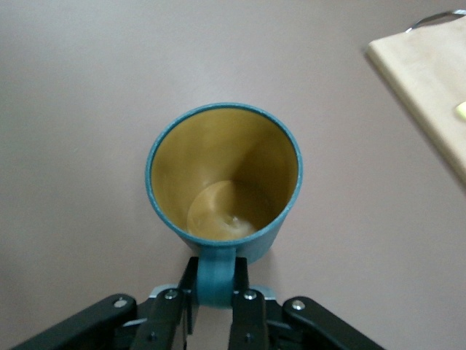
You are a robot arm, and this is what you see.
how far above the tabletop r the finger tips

8.6cm

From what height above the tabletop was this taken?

26.2cm

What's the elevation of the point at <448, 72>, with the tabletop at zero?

1.5cm

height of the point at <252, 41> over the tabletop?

0.0cm

